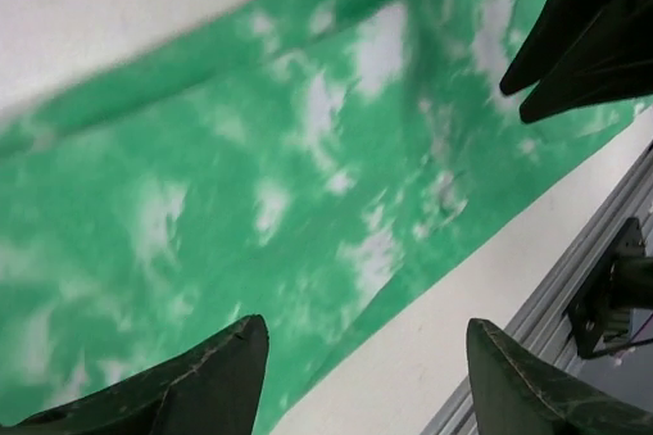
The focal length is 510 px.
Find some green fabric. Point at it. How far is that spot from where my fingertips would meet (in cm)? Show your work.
Where the fingertips would meet: pixel (364, 329), depth ≈ 14.9 cm
Green fabric: pixel (296, 164), depth ≈ 27.2 cm
Ahead = object depth - fingertip depth = 27.2 - 14.9 = 12.3 cm
Right of the fingertips ≈ -4.1 cm
Down from the fingertips ≈ -7.5 cm
Distance = √(ahead² + right² + down²) = √(12.3² + (-4.1)² + (-7.5)²) = 15.0 cm
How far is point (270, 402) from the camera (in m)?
0.266
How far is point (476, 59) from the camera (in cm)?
39.3
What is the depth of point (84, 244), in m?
0.202
